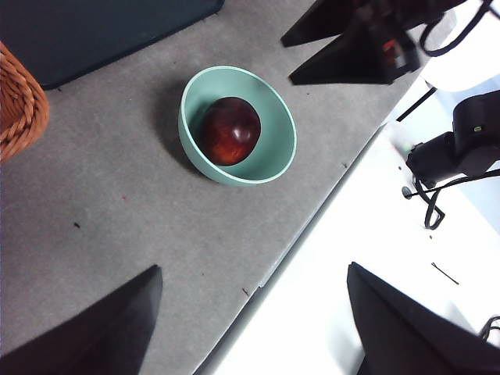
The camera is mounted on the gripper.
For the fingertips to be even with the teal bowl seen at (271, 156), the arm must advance 0.25 m.
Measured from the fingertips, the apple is 0.22 m away.
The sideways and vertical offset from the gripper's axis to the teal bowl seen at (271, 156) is 0.02 m right and 0.03 m down.
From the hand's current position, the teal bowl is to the right.
